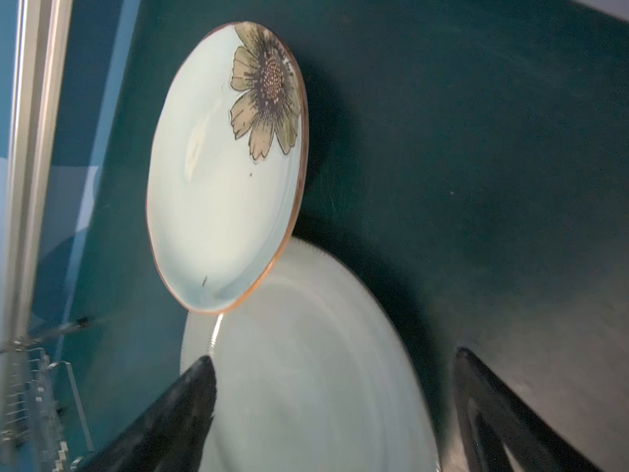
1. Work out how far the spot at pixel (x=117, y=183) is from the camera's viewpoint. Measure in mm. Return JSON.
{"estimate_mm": 375}
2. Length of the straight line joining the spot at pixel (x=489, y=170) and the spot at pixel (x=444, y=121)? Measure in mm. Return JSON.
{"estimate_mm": 33}
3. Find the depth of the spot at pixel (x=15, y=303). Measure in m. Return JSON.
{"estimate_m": 0.427}
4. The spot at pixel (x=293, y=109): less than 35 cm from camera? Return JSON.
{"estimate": true}
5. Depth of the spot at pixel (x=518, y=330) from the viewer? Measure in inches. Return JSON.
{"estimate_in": 4.8}
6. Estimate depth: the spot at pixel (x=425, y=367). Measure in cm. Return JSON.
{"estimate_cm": 15.1}
